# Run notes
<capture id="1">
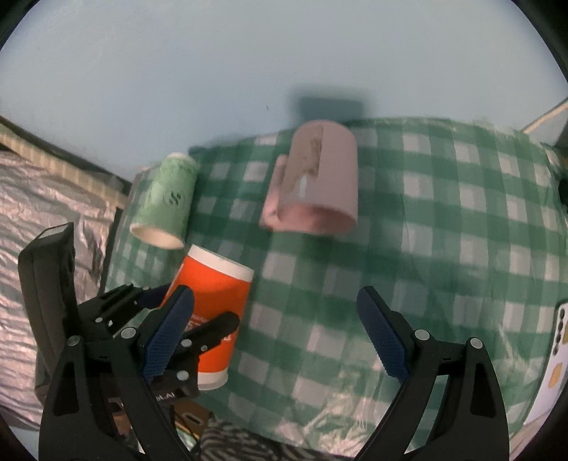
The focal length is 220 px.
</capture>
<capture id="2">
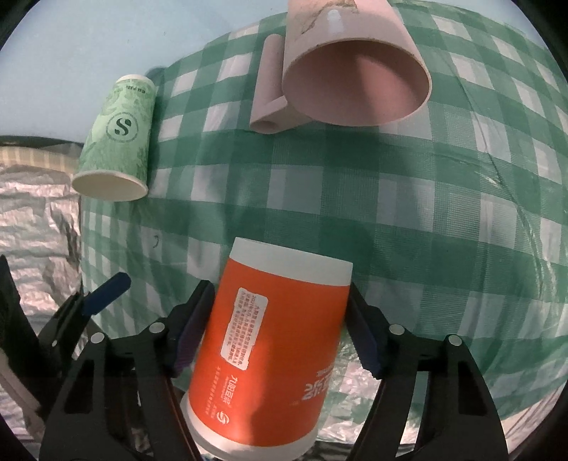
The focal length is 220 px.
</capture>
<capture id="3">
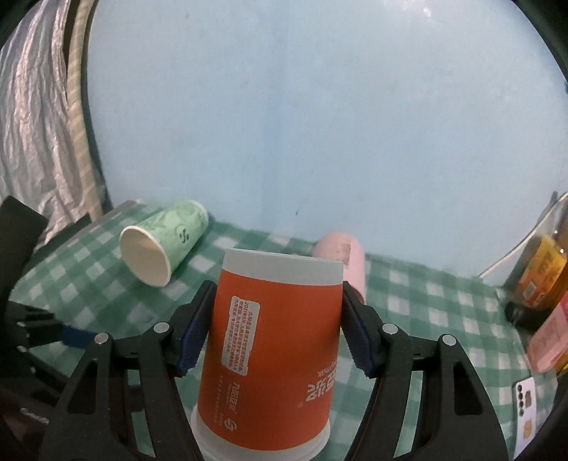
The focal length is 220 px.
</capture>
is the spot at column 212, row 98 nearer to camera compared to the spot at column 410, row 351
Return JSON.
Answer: {"answer": false}
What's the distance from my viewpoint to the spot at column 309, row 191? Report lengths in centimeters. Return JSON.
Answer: {"answer_cm": 31.6}
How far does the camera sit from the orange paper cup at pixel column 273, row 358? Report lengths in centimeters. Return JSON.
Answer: {"answer_cm": 7.3}
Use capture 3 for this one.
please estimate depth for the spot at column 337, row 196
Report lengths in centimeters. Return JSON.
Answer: {"answer_cm": 30.6}
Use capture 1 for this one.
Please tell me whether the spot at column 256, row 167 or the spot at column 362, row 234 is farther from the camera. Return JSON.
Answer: {"answer": "spot at column 256, row 167"}
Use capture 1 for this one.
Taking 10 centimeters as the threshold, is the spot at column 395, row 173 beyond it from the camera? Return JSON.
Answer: {"answer": true}
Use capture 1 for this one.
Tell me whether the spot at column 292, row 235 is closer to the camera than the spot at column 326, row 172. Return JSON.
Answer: {"answer": false}
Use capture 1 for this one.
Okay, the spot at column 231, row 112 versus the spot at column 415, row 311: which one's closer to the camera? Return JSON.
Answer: {"answer": "spot at column 415, row 311"}
